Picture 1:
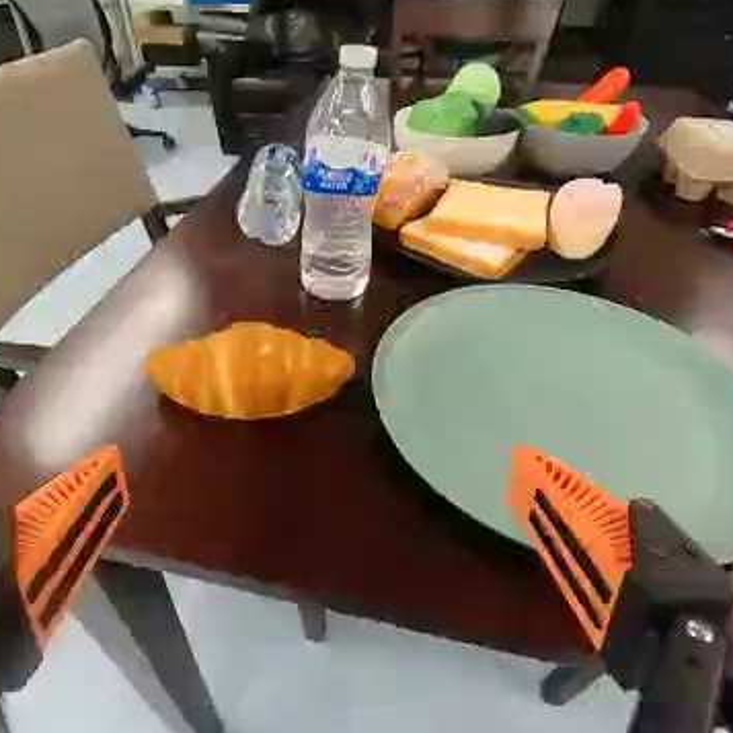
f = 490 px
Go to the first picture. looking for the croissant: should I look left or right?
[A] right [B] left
[B]
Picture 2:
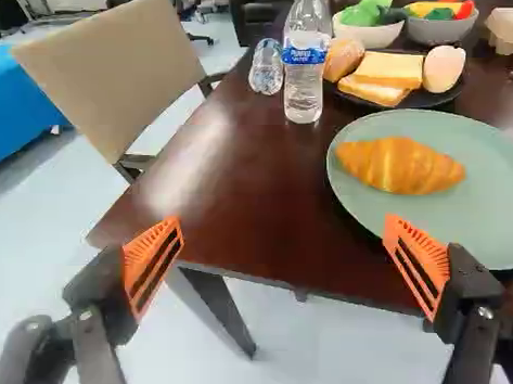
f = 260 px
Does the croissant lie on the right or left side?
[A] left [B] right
[B]
